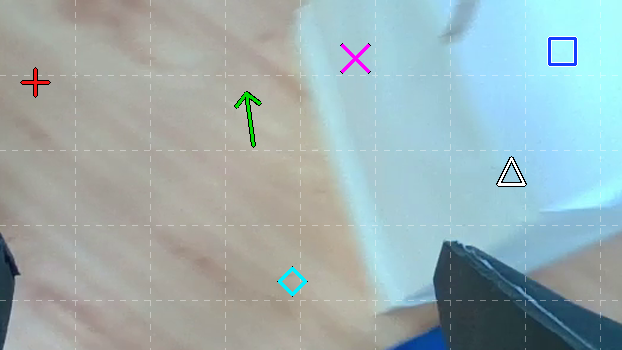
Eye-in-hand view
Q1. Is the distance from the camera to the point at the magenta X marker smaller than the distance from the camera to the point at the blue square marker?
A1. no

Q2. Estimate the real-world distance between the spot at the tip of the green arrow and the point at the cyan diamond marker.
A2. 0.141 m

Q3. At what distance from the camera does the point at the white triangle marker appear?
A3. 0.285 m

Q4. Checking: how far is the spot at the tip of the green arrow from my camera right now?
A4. 0.557 m

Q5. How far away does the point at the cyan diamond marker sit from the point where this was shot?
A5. 0.520 m

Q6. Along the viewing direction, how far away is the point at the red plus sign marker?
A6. 0.533 m

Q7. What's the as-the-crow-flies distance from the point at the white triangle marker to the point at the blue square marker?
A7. 0.055 m

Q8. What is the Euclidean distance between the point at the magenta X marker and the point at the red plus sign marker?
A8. 0.254 m

